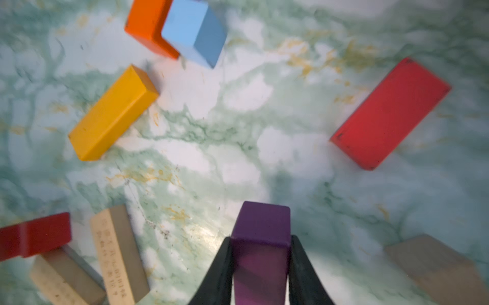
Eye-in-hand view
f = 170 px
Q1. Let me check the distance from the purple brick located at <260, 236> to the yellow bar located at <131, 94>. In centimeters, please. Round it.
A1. About 15 cm, straight-line.

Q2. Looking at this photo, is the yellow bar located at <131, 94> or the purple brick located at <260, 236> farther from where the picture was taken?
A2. I'd go with the yellow bar.

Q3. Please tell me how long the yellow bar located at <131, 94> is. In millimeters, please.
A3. Approximately 91 mm.

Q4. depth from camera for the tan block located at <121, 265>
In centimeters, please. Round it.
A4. Close to 13 cm.

